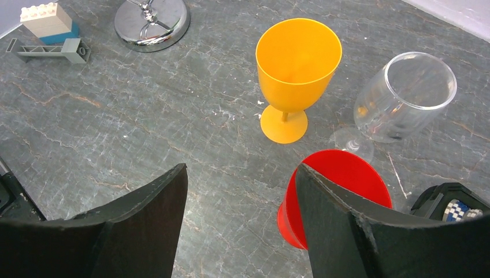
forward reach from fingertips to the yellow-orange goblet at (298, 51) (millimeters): 186
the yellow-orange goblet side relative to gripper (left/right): right
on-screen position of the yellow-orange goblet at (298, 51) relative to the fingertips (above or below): above
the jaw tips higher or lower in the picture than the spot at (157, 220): higher
